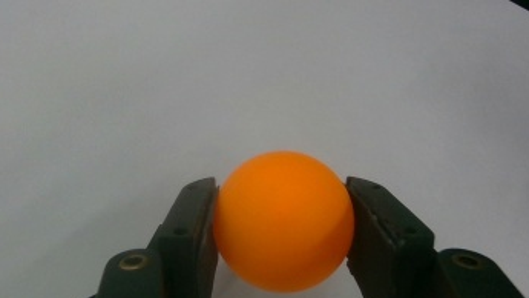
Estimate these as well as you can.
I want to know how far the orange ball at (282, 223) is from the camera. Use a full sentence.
The estimated depth of the orange ball at (282, 223) from the camera is 6.9 centimetres.
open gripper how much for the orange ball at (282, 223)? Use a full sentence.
The physical width of the orange ball at (282, 223) comes out to 3.4 centimetres.
